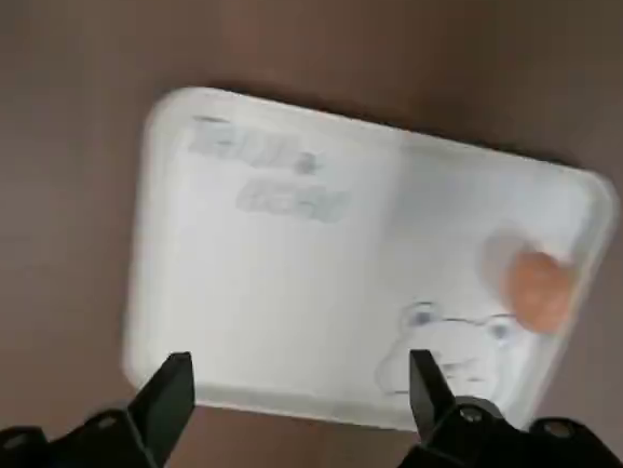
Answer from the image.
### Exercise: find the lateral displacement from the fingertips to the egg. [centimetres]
Right: 14.8 cm.

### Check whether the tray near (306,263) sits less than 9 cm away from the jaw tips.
No.

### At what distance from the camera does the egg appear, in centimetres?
Roughly 27.7 cm.

